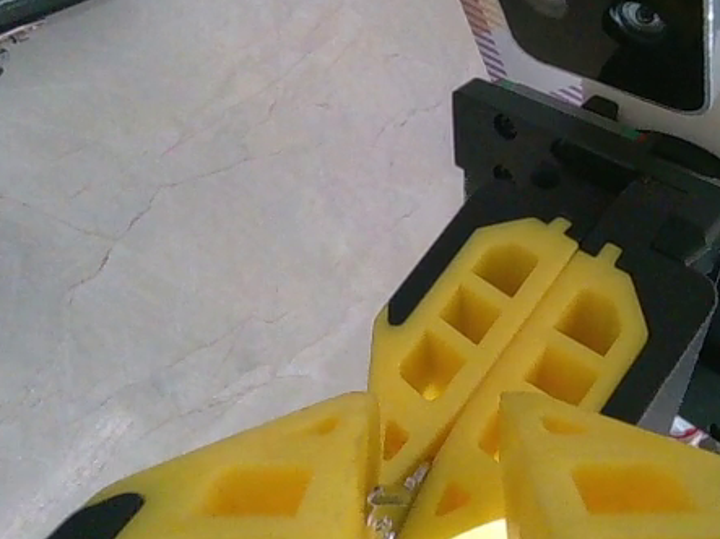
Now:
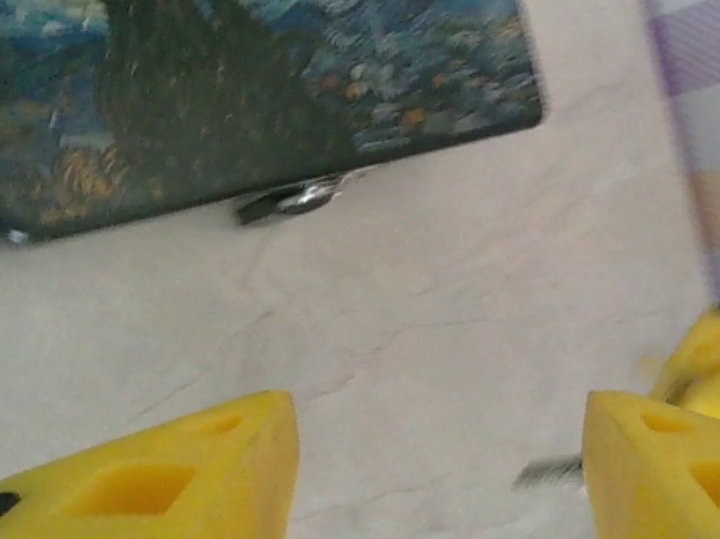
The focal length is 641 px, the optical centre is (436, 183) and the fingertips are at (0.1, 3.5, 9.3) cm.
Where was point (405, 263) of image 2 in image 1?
[142, 120]
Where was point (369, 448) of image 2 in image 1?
[153, 320]
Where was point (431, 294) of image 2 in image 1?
[184, 146]
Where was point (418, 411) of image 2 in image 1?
[199, 267]
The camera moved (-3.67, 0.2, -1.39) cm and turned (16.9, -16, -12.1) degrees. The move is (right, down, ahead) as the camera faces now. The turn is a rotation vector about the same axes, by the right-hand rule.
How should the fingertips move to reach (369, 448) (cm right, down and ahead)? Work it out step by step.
Same point in image 1: (153, 320)
Lens distortion: small
Without the rotation = (153, 320) rotated by (-16.9, 16, 12.1) degrees = (289, 467)
Parallax in x = 289 − 369 = -80 px
Pixels from centre = 289 − 436 = -147 px
Depth = (focal length × move right − pixels from centre × move ahead) / parallax = (641 × (-3.67) − (-147) × (-1.39)) / (-80) = (-2352.47 − 204.33) / (-80) = -2556.8 / (-80) = 32.0 cm
Right of the camera = (x − centre x) × depth / focal length = (369 − 436) × 32.0 / 641 = -3.3 cm
Down from the camera = (y − centre y) × depth / focal length = (448 − 183) × 32.0 / 641 = 13.2 cm
Offset = (right, down, depth) − fingertips = (-3.3, 13.2, 32.0) − (0.1, 3.5, 9.3) = (-3.4, 9.7, 22.7) cm
Would closing now pinch that exact spot? no
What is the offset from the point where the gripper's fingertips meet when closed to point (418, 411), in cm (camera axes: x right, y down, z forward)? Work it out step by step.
Same point in image 1: (199, 267)
Lens distortion: small
Without the rotation = (199, 267) rotated by (-16.9, 16, 12.1) degrees = (346, 425)
Parallax in x = 346 − 418 = -72 px
Pixels from centre = 346 − 436 = -90 px
Depth = (focal length × move right − pixels from centre × move ahead) / parallax = (641 × (-3.67) − (-90) × (-1.39)) / (-72) = (-2352.47 − 125.1) / (-72) = -2477.57 / (-72) = 34.4 cm
Right of the camera = (x − centre x) × depth / focal length = (418 − 436) × 34.4 / 641 = -1.0 cm
Down from the camera = (y − centre y) × depth / focal length = (411 − 183) × 34.4 / 641 = 12.2 cm
Offset = (right, down, depth) − fingertips = (-1.0, 12.2, 34.4) − (0.1, 3.5, 9.3) = (-1.1, 8.7, 25.1) cm
Would closing now pinch that exact spot? no
